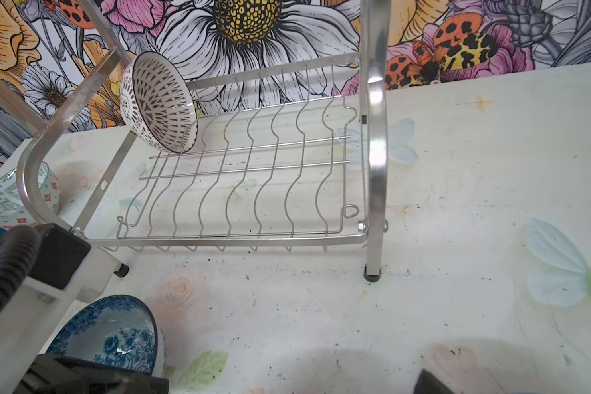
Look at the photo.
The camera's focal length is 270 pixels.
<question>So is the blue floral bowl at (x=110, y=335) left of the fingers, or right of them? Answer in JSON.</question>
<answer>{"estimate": "left"}</answer>
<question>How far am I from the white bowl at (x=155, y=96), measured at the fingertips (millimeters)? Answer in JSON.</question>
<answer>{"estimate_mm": 405}</answer>
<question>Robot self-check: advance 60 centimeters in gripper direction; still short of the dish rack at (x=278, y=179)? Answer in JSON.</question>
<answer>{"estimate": false}</answer>
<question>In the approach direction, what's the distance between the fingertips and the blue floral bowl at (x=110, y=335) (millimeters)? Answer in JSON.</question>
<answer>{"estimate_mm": 144}</answer>
